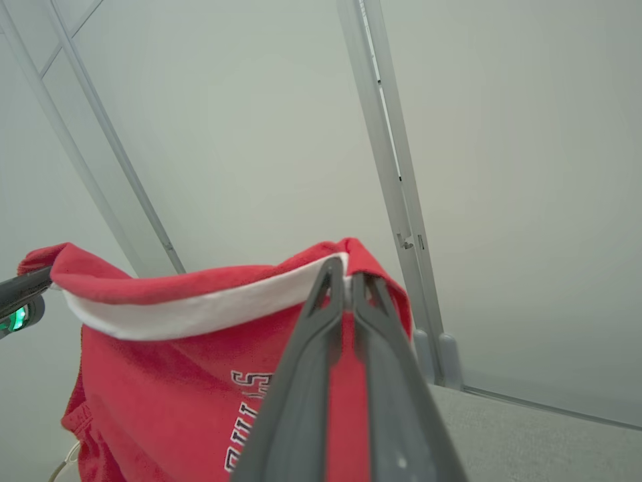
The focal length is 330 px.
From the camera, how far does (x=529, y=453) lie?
373mm

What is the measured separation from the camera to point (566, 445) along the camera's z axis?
367 millimetres

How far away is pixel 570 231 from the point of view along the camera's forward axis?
423 millimetres

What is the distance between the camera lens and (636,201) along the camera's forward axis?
36.5 cm

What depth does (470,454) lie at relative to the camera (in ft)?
1.267
